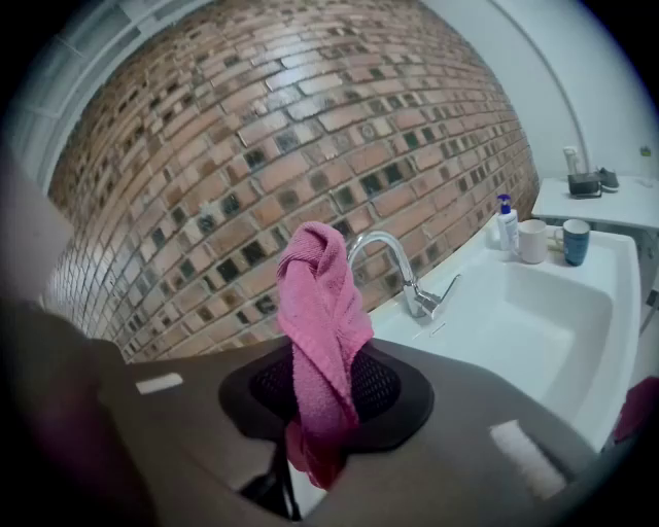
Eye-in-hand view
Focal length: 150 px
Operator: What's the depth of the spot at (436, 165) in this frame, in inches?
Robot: 16.0 inches
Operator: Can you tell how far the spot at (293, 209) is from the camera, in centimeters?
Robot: 40.9 centimeters
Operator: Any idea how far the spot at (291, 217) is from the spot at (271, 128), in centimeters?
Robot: 25.9 centimeters
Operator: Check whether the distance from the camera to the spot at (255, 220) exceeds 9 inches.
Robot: yes
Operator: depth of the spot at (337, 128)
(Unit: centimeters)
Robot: 34.5 centimeters
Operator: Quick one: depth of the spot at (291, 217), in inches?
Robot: 16.6 inches
